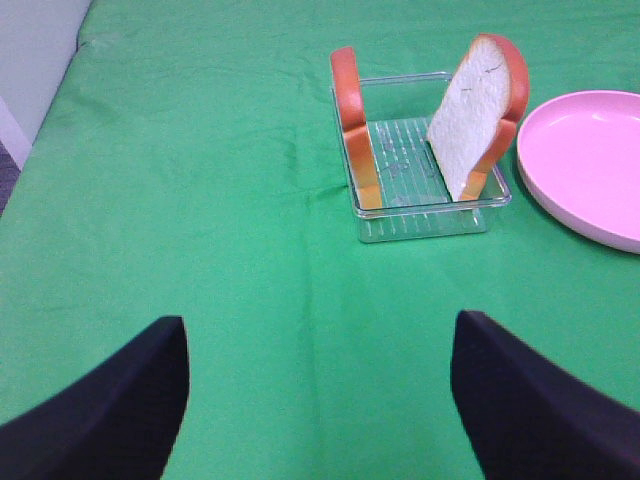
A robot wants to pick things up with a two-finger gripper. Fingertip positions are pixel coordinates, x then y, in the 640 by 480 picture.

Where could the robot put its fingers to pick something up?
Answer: [[318, 110], [376, 111]]

